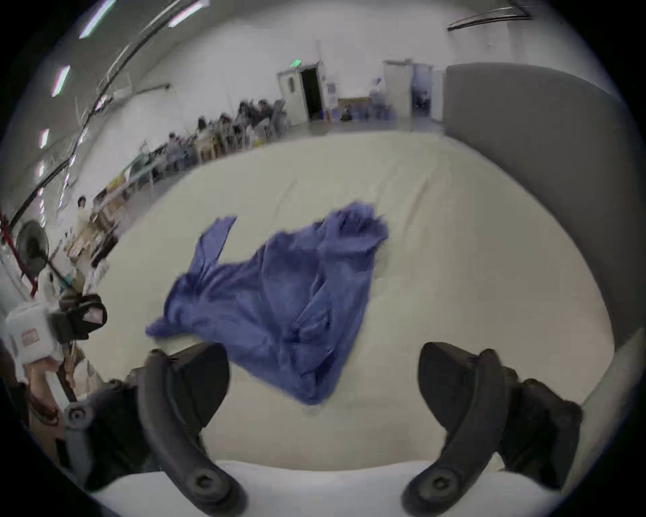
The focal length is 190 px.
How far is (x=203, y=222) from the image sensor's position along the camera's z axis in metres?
0.51

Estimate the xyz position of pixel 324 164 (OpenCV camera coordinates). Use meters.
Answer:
(0.005, -0.350, 0.657)

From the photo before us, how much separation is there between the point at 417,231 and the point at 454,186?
0.891ft

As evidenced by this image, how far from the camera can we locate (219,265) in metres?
0.34

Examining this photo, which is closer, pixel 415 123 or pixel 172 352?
pixel 172 352

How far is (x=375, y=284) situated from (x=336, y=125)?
19.341 feet

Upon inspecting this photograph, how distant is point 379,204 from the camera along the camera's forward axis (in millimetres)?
418

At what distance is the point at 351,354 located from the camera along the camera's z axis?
213 mm

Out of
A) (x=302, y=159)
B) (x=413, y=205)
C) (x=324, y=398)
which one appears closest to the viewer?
(x=324, y=398)

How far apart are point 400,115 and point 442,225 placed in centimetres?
736.0

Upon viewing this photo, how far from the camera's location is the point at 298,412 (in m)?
0.17

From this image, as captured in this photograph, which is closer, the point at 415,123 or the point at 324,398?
the point at 324,398

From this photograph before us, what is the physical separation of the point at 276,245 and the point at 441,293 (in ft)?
0.85

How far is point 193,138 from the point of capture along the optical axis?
14.812ft

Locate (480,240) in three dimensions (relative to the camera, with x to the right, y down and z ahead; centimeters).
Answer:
(31.5, -3.8, 29.8)

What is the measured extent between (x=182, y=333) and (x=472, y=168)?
97.8cm

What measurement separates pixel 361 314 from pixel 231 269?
0.24m

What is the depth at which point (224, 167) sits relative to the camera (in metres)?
0.98

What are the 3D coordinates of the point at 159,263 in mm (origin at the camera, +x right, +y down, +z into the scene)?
(-464, 13, 416)

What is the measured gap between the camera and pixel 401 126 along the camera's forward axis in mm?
3992

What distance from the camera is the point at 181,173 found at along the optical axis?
447.9cm

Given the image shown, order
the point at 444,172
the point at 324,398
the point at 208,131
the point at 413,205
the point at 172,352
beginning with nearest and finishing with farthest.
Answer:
the point at 324,398 < the point at 172,352 < the point at 413,205 < the point at 444,172 < the point at 208,131

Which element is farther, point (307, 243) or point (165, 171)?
point (165, 171)
